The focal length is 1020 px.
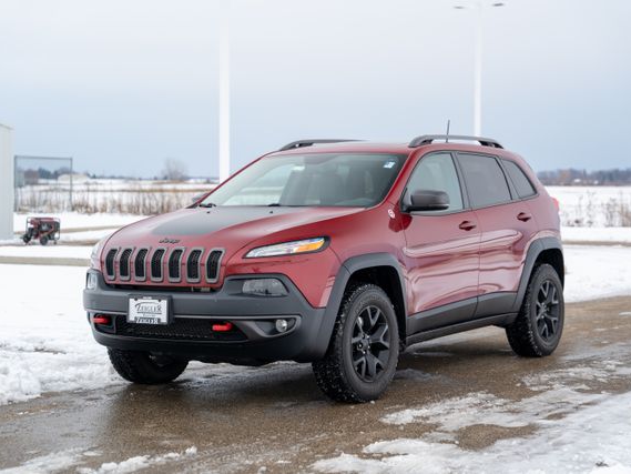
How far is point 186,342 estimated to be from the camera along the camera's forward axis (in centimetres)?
654

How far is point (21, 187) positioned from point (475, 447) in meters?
40.7

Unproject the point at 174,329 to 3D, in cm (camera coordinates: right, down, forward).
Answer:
(-91, 60, 658)

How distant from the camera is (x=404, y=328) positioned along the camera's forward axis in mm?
7370

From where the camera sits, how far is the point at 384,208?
286 inches

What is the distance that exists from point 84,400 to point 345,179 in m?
2.52

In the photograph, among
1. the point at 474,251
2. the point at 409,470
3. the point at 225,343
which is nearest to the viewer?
the point at 409,470

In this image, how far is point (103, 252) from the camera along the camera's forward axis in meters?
6.98

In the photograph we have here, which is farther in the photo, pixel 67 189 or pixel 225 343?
pixel 67 189

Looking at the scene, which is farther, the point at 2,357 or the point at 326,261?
the point at 2,357

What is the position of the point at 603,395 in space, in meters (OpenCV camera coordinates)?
(2.06, 1.13, 7.24)

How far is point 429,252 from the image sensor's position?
24.8ft

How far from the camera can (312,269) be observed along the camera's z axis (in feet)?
21.4

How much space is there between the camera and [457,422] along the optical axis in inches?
253

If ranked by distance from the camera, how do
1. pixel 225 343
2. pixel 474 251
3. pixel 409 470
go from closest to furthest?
1. pixel 409 470
2. pixel 225 343
3. pixel 474 251

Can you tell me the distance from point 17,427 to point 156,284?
1239 mm

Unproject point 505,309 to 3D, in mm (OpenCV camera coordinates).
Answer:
(1603, 609, 8583)

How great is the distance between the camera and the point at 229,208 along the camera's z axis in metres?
7.65

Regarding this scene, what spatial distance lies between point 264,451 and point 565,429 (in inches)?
73.7

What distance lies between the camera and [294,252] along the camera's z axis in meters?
6.52

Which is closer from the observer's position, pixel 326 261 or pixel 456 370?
pixel 326 261

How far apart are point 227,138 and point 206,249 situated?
14.6 m

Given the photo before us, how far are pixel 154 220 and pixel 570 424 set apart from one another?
321 cm
